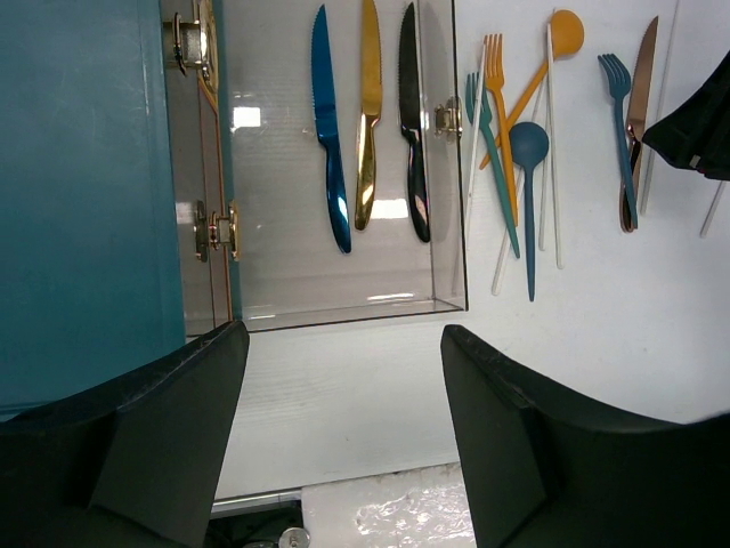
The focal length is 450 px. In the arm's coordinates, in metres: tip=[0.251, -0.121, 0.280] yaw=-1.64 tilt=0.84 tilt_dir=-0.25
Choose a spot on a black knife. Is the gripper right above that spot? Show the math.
Black knife: at (413, 137)
Going straight down, the gripper lands at: (297, 281)
Error right in the image ≈ 0.107 m
Error up in the image ≈ 0.134 m
Image right, in the arm's axes = (cos(yaw), sin(yaw)) = (cos(-1.64), sin(-1.64)) = (-0.069, -0.998)
Image up, in the arm's axes = (-sin(yaw), cos(yaw)) = (0.998, -0.069)
Move = error right · image right + error up · image up = 0.107 · (-0.069, -0.998) + 0.134 · (0.998, -0.069) = (0.126, -0.116) m
Goal = tip + move = (0.251, -0.121) + (0.126, -0.116) = (0.377, -0.237) m
Length of the move = √(0.126² + (-0.116)²) = 0.171 m
Lined up (within 0.02 m)? 0.171 ≥ 0.02, so no
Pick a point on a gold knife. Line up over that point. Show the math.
Gold knife: at (367, 113)
Going straight down, the gripper lands at: (297, 281)
Error right in the image ≈ 0.063 m
Error up in the image ≈ 0.153 m
Image right, in the arm's axes = (cos(yaw), sin(yaw)) = (cos(-1.64), sin(-1.64)) = (-0.069, -0.998)
Image up, in the arm's axes = (-sin(yaw), cos(yaw)) = (0.998, -0.069)
Move = error right · image right + error up · image up = 0.063 · (-0.069, -0.998) + 0.153 · (0.998, -0.069) = (0.148, -0.073) m
Goal = tip + move = (0.251, -0.121) + (0.148, -0.073) = (0.399, -0.194) m
Length of the move = √(0.148² + (-0.073)²) = 0.165 m
Lined up before the move (within 0.02 m)? 0.165 ≥ 0.02, so no
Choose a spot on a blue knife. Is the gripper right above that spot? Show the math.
Blue knife: at (327, 137)
Going straight down, the gripper lands at: (297, 281)
Error right in the image ≈ 0.027 m
Error up in the image ≈ 0.130 m
Image right, in the arm's axes = (cos(yaw), sin(yaw)) = (cos(-1.64), sin(-1.64)) = (-0.069, -0.998)
Image up, in the arm's axes = (-sin(yaw), cos(yaw)) = (0.998, -0.069)
Move = error right · image right + error up · image up = 0.027 · (-0.069, -0.998) + 0.130 · (0.998, -0.069) = (0.128, -0.036) m
Goal = tip + move = (0.251, -0.121) + (0.128, -0.036) = (0.379, -0.157) m
Length of the move = √(0.128² + (-0.036)²) = 0.133 m
Lined up (within 0.02 m)? 0.133 ≥ 0.02, so no
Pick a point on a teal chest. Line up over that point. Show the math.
Teal chest: at (80, 206)
Going straight down, the gripper lands at: (297, 281)
Error right in the image ≈ -0.094 m
Error up in the image ≈ 0.044 m
Image right, in the arm's axes = (cos(yaw), sin(yaw)) = (cos(-1.64), sin(-1.64)) = (-0.069, -0.998)
Image up, in the arm's axes = (-sin(yaw), cos(yaw)) = (0.998, -0.069)
Move = error right · image right + error up · image up = -0.094 · (-0.069, -0.998) + 0.044 · (0.998, -0.069) = (0.050, 0.091) m
Goal = tip + move = (0.251, -0.121) + (0.050, 0.091) = (0.301, -0.030) m
Length of the move = √(0.050² + 0.091²) = 0.104 m
Lined up before the move (within 0.02 m)? 0.104 ≥ 0.02, so no
